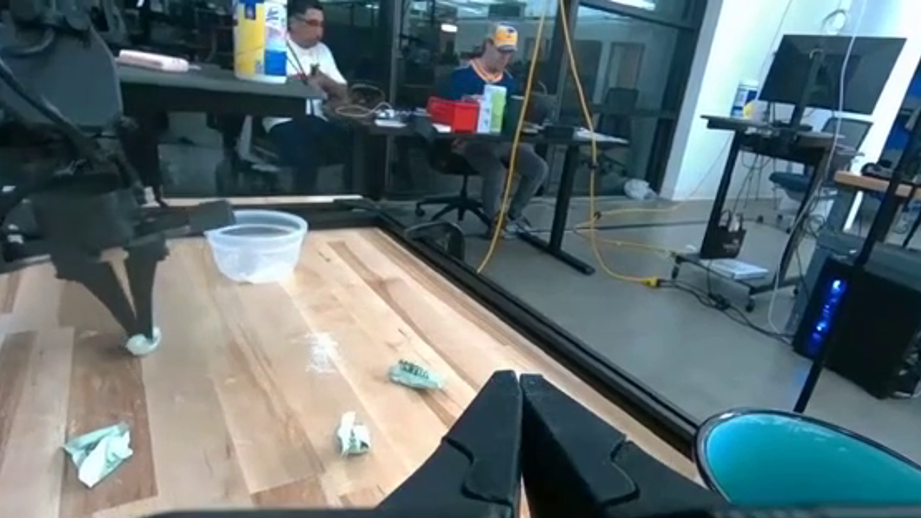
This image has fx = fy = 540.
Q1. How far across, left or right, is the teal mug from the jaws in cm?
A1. right by 13.1

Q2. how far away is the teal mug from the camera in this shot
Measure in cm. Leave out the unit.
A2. 24.8

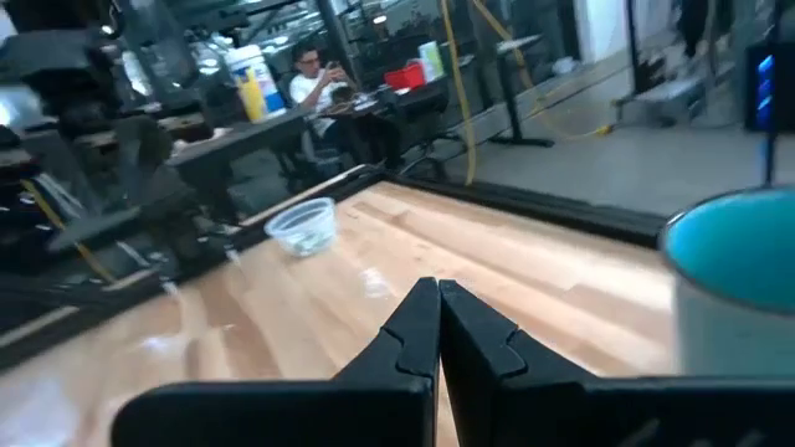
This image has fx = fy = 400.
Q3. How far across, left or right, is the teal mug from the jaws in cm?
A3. right by 16.5

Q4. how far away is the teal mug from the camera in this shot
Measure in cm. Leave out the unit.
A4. 21.7

